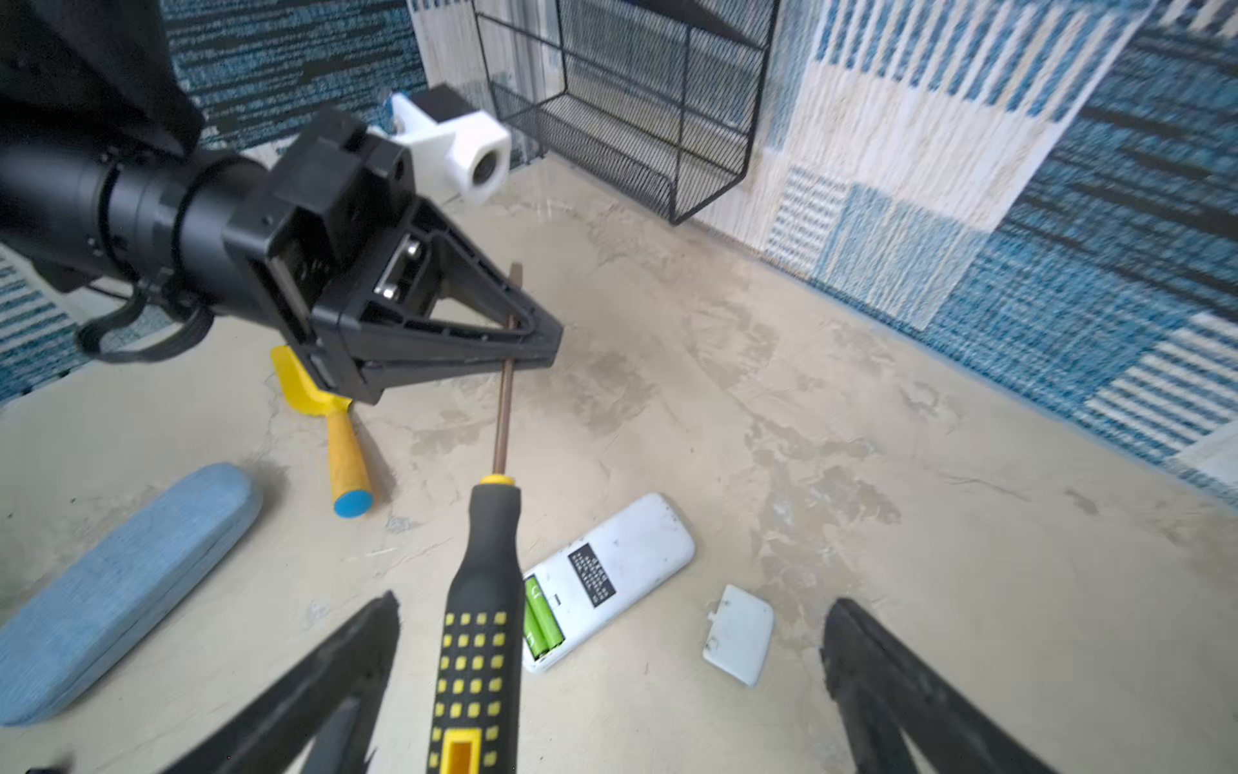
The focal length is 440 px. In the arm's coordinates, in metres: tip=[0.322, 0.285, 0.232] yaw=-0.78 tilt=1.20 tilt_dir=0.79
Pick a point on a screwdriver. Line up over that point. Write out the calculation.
Screwdriver: pixel (474, 724)
Where the gripper would land: (605, 740)
Gap right in the picture ≈ -0.038 m
Gap up in the picture ≈ -0.010 m, ignoring height (the point only appears above the landing spot because of the viewpoint)
Picture right, in the arm's axes = (cos(yaw), sin(yaw)) = (cos(-0.78), sin(-0.78)) = (0.711, -0.703)
Picture up, in the arm's axes = (-sin(yaw), cos(yaw)) = (0.703, 0.711)
Move = gap right * picture right + gap up * picture up = -0.038 * (0.711, -0.703) + (-0.010) * (0.703, 0.711) = (-0.034, 0.020) m
New position = tip + move = (0.322, 0.285) + (-0.034, 0.020) = (0.288, 0.305) m
Distance to move = sqrt((-0.034)^2 + 0.020^2) = 0.039 m
Lined up to begin with (within 0.02 m)? 0.039 >= 0.02, so no
